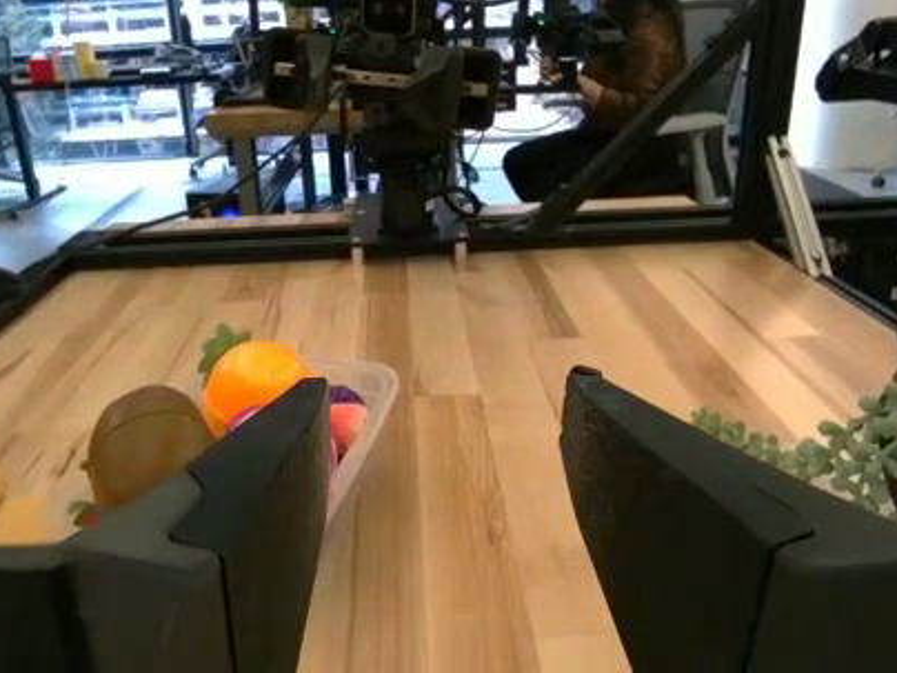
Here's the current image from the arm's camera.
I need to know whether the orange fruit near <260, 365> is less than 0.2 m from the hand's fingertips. no
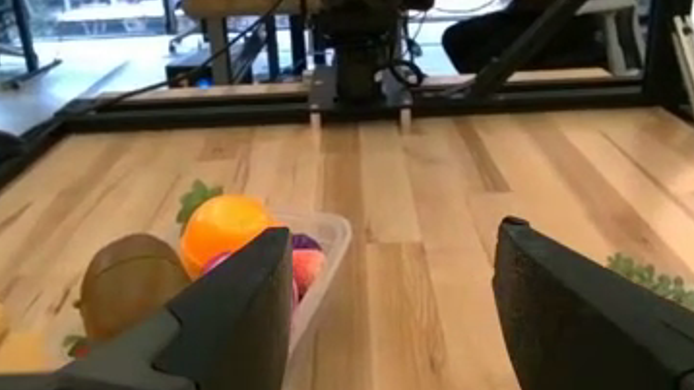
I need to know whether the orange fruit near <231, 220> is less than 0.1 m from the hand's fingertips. no
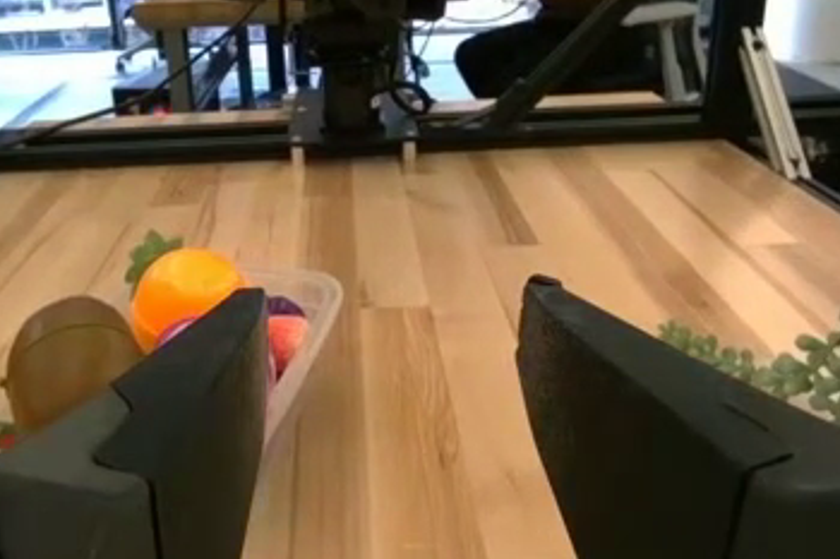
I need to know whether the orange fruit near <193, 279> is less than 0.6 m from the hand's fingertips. yes
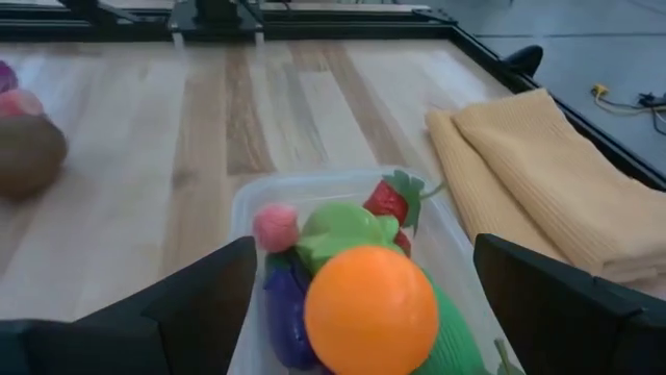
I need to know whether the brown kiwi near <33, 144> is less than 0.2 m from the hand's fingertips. no
